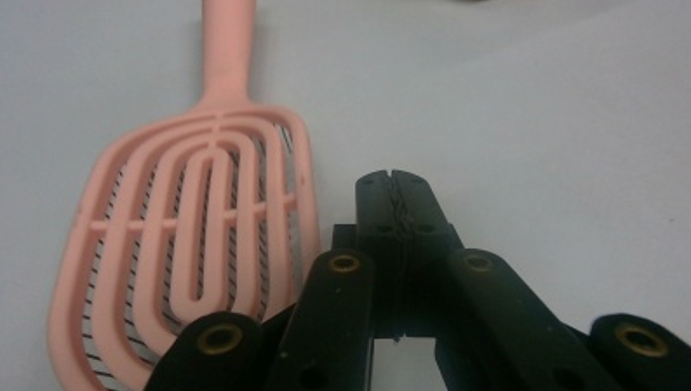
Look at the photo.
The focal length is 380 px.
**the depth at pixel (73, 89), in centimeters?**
Roughly 20.0 centimeters from the viewpoint.

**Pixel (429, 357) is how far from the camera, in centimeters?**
12.3 centimeters, roughly.

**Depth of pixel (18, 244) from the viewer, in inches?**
The depth is 5.8 inches.

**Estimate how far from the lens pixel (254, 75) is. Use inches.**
It's roughly 8.0 inches from the lens.

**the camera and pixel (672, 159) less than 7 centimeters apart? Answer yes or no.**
no

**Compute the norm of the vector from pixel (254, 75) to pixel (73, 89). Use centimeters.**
9.6 centimeters or so.

